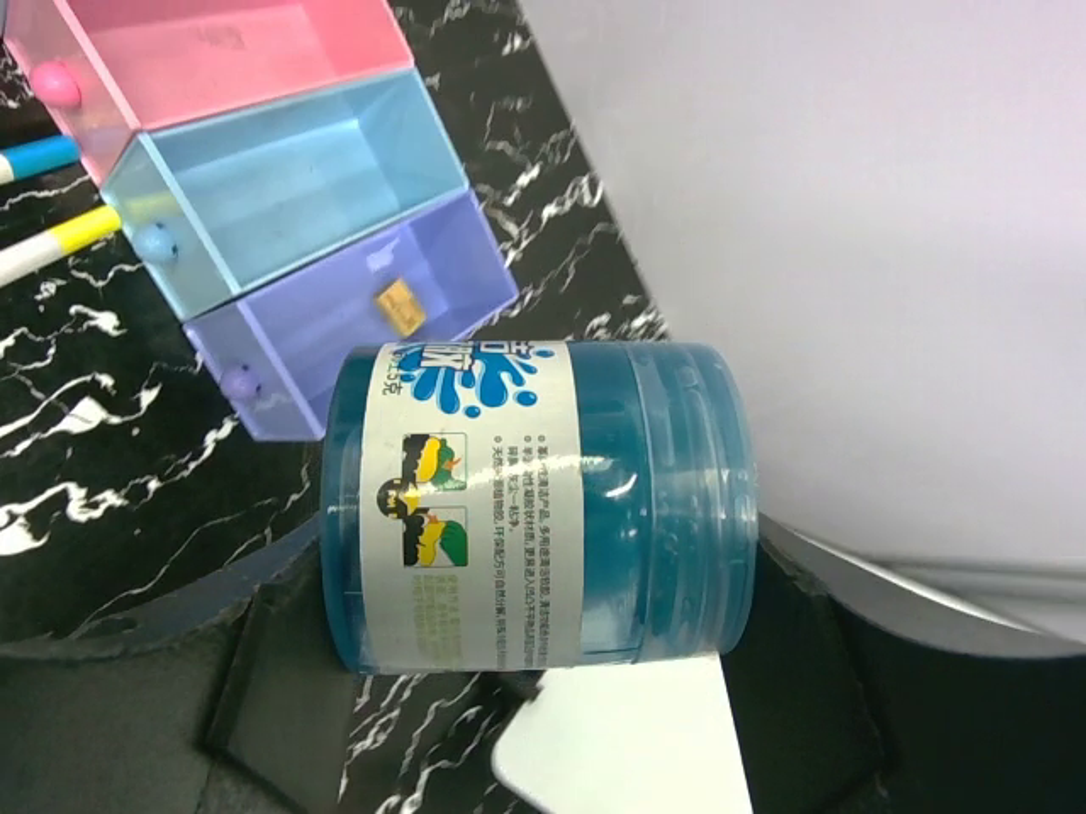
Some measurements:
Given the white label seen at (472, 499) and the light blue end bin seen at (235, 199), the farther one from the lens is the light blue end bin.
